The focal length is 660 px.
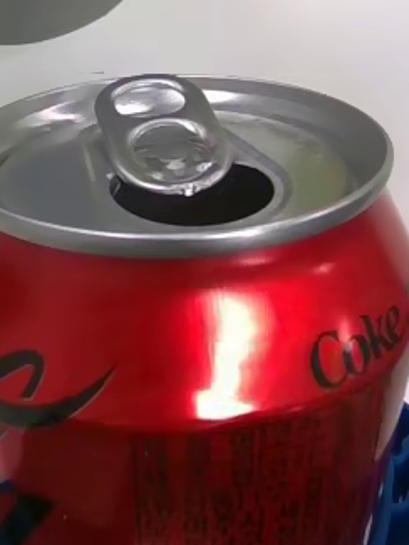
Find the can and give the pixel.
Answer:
(171, 366)

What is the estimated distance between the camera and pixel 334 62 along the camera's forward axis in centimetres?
32.0

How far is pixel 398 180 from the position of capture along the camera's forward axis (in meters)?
0.32

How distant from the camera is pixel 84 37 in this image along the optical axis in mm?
302

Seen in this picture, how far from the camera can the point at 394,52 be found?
1.070 feet

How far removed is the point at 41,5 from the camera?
25.9 centimetres

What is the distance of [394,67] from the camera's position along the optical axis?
32.5cm

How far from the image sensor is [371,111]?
32.2cm

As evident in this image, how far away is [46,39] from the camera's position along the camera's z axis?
299mm
